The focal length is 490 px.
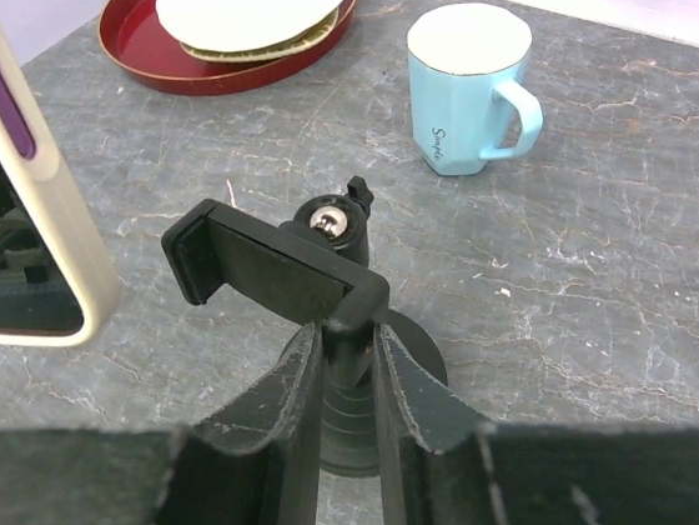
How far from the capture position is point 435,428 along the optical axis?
0.246 feet

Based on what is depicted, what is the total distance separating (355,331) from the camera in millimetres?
136

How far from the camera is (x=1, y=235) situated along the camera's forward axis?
9.3 centimetres

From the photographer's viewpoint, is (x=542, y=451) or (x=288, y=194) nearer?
(x=542, y=451)

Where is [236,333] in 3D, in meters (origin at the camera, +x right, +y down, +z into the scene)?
(-0.081, 0.051, 0.352)

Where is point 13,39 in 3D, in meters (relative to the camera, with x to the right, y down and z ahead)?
(-0.427, -0.283, 0.622)

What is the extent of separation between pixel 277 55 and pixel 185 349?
29.4 centimetres

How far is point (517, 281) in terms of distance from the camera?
35.2 cm

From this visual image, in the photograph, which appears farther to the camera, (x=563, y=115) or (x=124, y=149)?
(x=124, y=149)

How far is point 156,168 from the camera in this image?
0.455 m

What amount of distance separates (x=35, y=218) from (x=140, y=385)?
0.280 metres

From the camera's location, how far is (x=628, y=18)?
0.510m

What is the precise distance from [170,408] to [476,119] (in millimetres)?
289

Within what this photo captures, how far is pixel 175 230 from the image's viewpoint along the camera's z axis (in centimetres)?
16.4

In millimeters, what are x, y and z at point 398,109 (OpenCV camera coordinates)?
(47, -146, 466)

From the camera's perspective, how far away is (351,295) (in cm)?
14.0

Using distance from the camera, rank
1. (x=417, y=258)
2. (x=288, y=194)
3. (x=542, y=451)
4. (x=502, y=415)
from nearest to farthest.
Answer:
(x=542, y=451) → (x=502, y=415) → (x=417, y=258) → (x=288, y=194)

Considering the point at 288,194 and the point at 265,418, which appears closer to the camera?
the point at 265,418

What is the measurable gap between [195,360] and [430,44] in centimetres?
27.3

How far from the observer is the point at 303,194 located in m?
0.419

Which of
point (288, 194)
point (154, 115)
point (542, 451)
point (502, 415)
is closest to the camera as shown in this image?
point (542, 451)

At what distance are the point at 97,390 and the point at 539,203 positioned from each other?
0.359 metres

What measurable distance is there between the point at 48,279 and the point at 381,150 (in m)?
0.367
